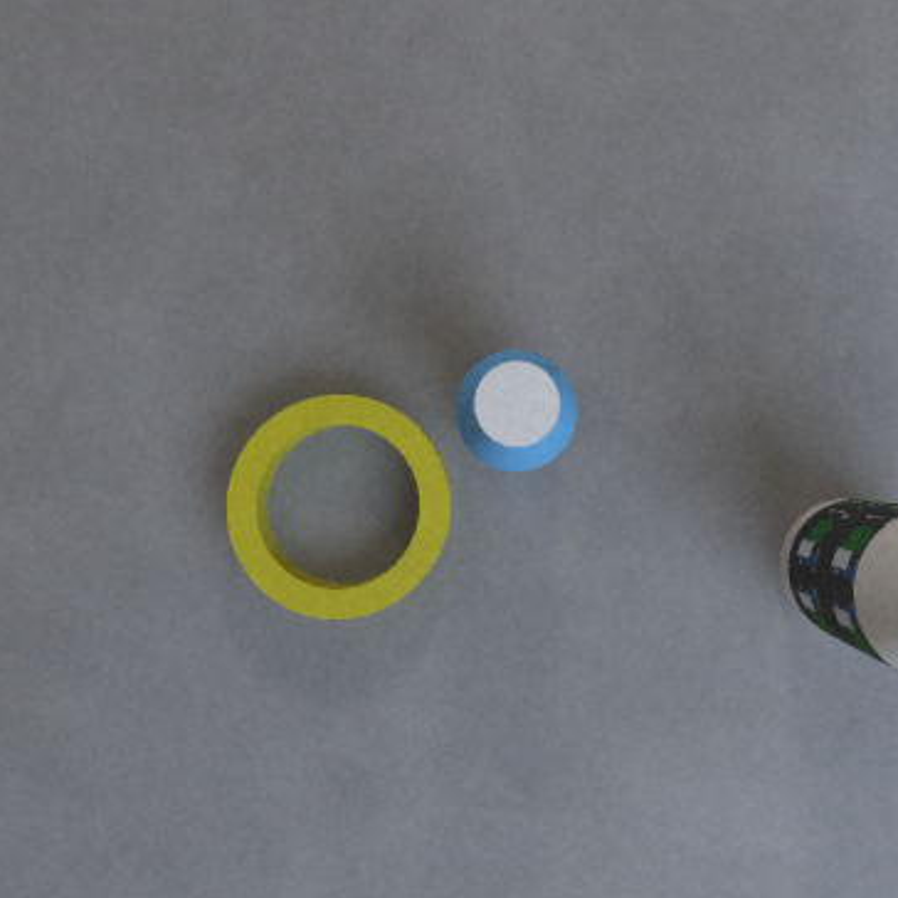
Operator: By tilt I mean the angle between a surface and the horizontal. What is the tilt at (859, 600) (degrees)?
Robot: 89
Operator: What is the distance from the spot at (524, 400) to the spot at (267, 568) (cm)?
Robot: 18.2
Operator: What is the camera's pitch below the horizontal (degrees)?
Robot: 87
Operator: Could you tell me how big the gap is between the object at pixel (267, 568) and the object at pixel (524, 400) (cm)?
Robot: 1.6
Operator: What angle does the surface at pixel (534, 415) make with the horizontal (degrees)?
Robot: 0
